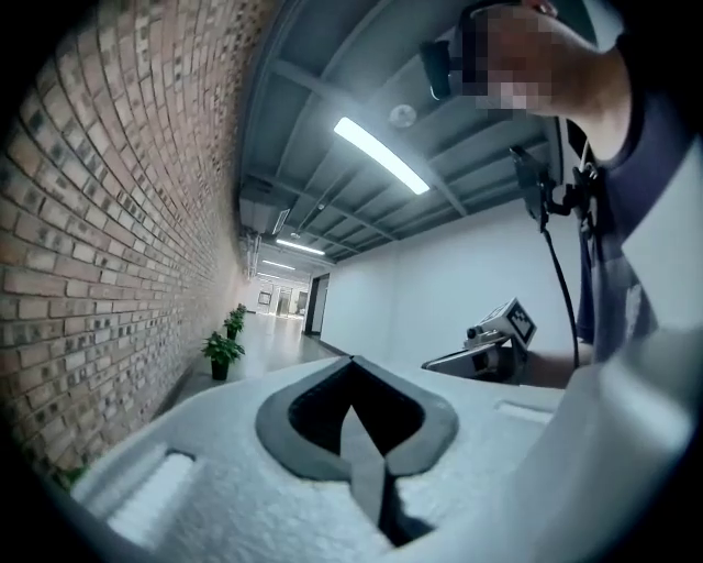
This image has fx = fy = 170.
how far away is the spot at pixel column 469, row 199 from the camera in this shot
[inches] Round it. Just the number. 77
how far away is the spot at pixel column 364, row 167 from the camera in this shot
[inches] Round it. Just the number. 71
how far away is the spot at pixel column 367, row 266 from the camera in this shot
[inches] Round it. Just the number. 158
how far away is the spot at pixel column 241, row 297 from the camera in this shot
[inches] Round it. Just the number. 153
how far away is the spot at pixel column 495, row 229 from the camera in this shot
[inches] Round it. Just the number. 74
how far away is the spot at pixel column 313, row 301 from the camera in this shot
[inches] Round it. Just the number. 178
